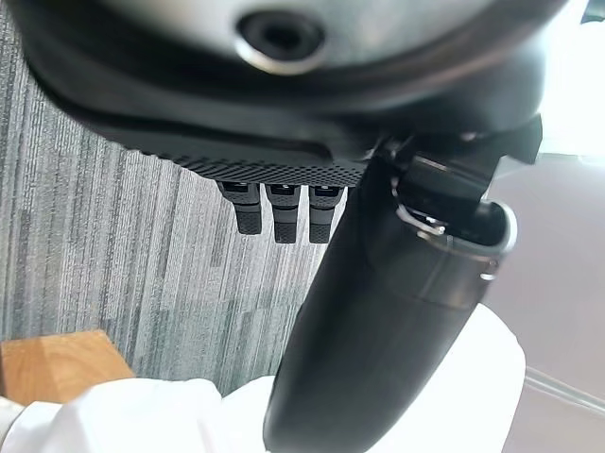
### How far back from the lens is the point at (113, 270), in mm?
I'd estimate 575 mm.

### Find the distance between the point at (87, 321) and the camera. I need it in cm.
Close to 56.5 cm.

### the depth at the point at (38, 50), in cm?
The point at (38, 50) sits about 4.2 cm away.

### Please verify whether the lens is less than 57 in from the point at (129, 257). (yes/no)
yes

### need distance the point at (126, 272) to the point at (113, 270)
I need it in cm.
Best guess: 2.2 cm.

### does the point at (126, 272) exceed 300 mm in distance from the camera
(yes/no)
yes

